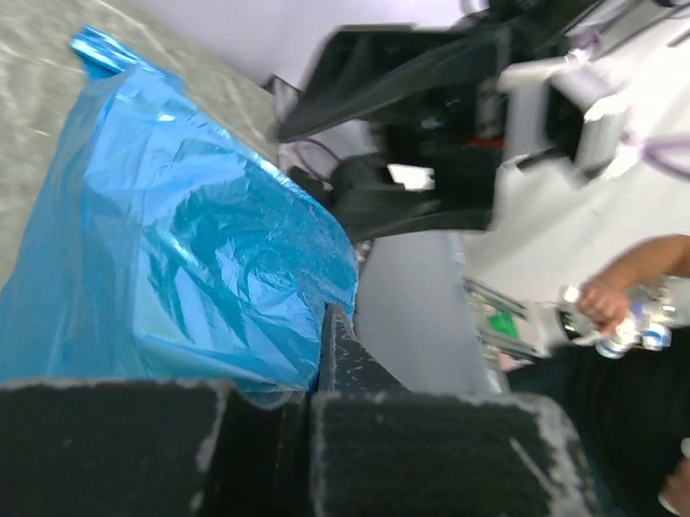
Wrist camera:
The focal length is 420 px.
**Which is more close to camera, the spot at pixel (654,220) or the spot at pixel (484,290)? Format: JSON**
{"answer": "spot at pixel (484,290)"}

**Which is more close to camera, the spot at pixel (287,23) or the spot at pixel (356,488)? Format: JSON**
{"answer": "spot at pixel (356,488)"}

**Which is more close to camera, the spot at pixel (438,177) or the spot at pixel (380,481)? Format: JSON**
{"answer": "spot at pixel (380,481)"}

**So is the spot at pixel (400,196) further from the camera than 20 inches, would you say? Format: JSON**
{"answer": false}

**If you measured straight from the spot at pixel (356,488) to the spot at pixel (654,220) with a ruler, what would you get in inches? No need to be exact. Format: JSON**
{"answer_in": 70}

